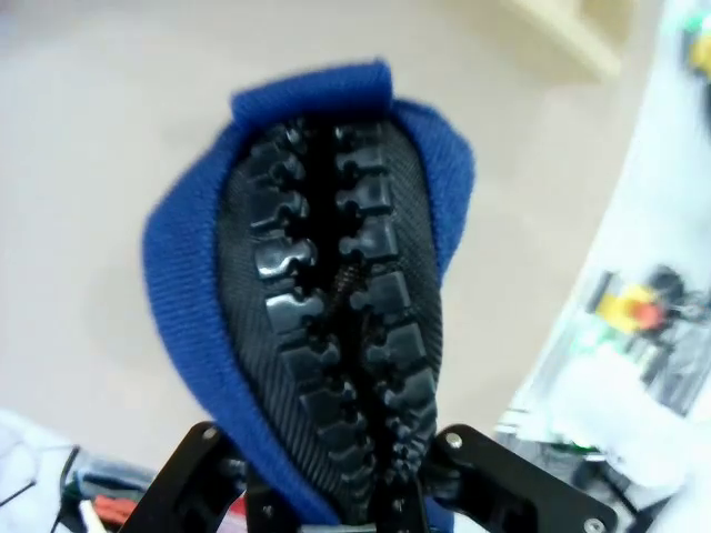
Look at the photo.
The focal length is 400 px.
What distance is the surface at 490,393 from the camera at (meters)? A rough figure will do. Tell me briefly.
Answer: Maybe 0.41 metres.
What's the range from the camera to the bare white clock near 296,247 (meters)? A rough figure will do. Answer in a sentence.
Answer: The camera can't see the bare white clock from here.
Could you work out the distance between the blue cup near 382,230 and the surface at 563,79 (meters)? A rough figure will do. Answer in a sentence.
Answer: I can't see the blue cup here.
Give me the depth of the surface at 571,166. Report lengths in meters. A rough figure will do. Tell me briefly.
Answer: 0.34 metres, roughly.
Give the depth of the black zipper near 339,334 relative to the camera. Report lengths in meters. A rough figure will do. Tell me briefly.
Answer: Maybe 0.07 metres.
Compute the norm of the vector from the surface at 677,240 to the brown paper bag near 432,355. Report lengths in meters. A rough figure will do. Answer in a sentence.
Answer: No brown paper bag in view, so I can't say.
